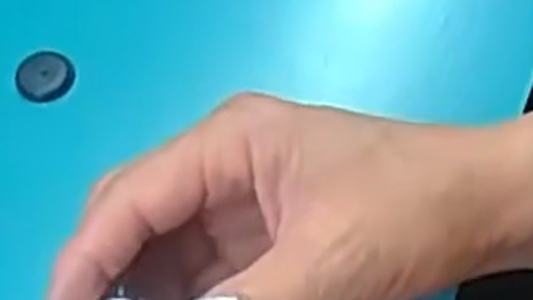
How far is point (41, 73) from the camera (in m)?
0.42
